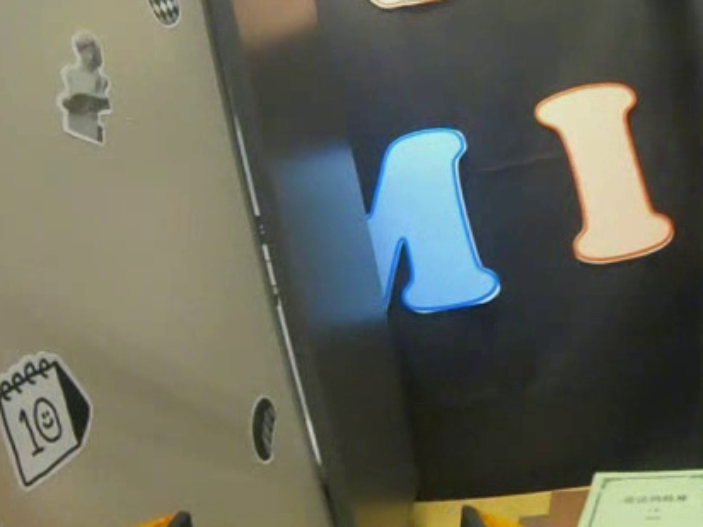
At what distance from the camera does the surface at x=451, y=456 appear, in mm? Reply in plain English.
831 mm from the camera.

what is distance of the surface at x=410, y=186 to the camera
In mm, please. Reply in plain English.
The surface at x=410, y=186 sits about 828 mm away.

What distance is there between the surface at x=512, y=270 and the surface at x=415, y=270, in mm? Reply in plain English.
Somewhere around 150 mm.

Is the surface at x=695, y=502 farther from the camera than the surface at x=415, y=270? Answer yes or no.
no

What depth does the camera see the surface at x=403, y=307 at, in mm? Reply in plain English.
I'd say 838 mm.

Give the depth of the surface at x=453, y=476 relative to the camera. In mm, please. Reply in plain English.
Around 832 mm.

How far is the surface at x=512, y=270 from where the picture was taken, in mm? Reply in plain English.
Close to 804 mm.

